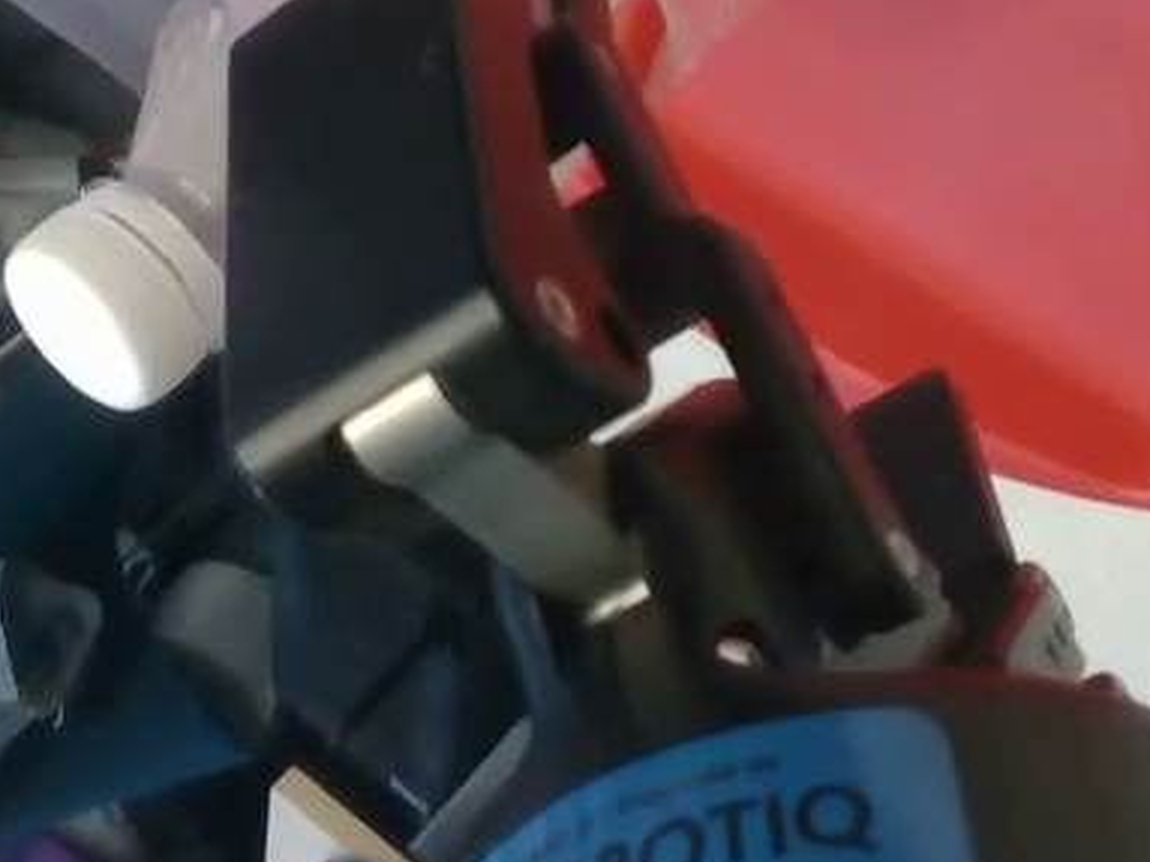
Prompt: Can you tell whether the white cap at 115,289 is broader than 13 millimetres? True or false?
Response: True

